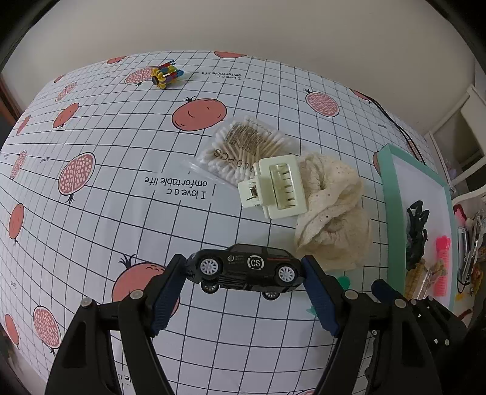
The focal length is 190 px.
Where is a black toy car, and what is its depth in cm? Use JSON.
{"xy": [246, 269], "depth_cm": 9.7}
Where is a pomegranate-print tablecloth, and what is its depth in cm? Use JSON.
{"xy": [121, 231], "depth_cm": 15.3}
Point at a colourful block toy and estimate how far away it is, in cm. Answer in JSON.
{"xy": [165, 76], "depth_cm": 20.4}
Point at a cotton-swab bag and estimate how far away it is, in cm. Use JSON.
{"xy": [243, 152], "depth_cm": 15.9}
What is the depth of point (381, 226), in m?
0.189
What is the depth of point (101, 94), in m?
0.216
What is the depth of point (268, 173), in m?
0.148
